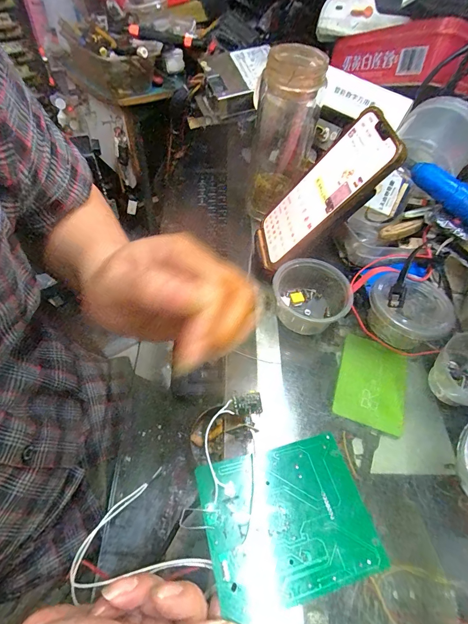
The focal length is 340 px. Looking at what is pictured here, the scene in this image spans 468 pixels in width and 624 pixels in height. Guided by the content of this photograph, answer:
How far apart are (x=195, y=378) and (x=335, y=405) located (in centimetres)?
17.3

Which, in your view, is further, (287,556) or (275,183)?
(275,183)

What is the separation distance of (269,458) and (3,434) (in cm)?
21.6

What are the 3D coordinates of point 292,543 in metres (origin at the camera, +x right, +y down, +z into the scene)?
(0.039, 0.155, 0.226)

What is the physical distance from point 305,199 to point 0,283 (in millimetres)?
280

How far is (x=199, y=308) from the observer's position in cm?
16.5

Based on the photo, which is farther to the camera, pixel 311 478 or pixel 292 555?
pixel 311 478

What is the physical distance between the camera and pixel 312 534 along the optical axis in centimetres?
23.0

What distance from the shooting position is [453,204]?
0.342 m

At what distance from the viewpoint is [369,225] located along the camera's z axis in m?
0.369

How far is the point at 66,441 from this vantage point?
0.349 meters

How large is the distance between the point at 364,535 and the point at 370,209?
0.296 m

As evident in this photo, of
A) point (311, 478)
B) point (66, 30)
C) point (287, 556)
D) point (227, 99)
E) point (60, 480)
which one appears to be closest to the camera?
point (287, 556)

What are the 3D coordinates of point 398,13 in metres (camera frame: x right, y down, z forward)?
(0.215, -0.391, 0.438)

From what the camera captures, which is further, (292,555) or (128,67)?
(128,67)

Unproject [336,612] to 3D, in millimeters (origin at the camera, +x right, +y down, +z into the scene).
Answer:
(67, 198, 222)

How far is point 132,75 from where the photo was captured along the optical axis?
0.607 meters

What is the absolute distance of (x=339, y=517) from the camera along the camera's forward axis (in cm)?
23.8

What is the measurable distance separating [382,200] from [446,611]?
38.3 cm

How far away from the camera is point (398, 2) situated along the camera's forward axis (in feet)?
1.403

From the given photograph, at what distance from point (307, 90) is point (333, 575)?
38.8 cm

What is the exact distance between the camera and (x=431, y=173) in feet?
1.137

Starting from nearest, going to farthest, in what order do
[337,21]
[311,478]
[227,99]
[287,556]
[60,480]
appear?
[287,556], [311,478], [60,480], [337,21], [227,99]
